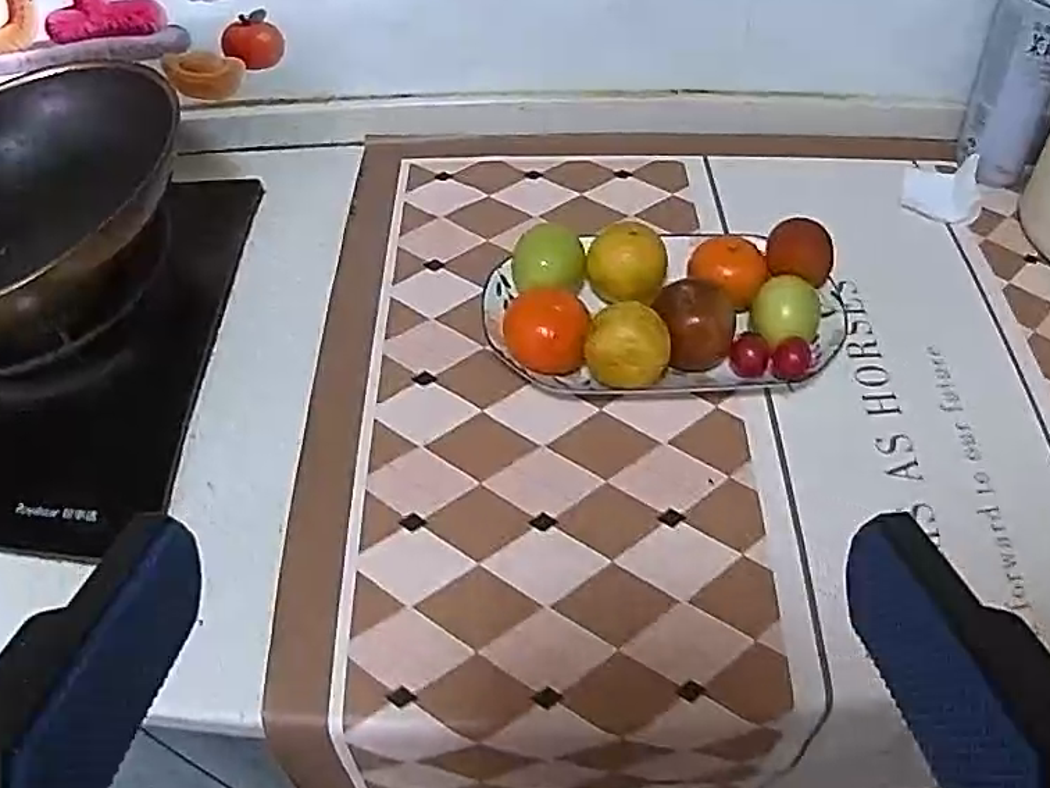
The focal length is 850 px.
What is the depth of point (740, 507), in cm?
52.8
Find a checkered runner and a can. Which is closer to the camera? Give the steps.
Checkered runner: at (563, 653), depth ≈ 46.0 cm
Can: at (1034, 25), depth ≈ 64.8 cm
Depths: 46.0 < 64.8
Closer to the camera: checkered runner
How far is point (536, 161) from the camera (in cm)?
79.1
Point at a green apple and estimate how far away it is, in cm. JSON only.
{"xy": [786, 307], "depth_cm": 58.2}
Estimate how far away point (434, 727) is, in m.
0.429
